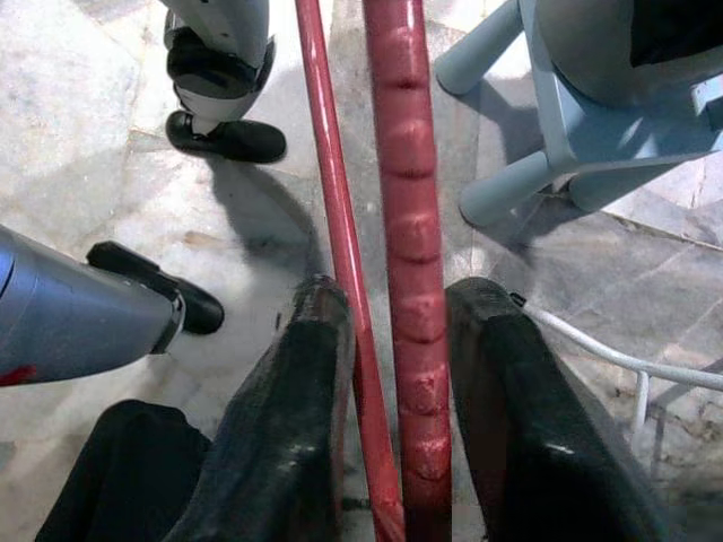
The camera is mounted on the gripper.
Say how much deeper the point at (80, 229) sits than the point at (125, 330). Use meters. Number only. 0.351
Which sits further from the lens, the point at (224, 365) or the point at (624, 414)? point at (624, 414)
From where this photo was taken, how far away is the point at (611, 355) in meters? Number only. 0.774
distance from camera to the point at (597, 334) in meters? Number only. 0.880
Tell me the distance from the viewpoint to the point at (471, 267). Use meters. Number only. 0.830
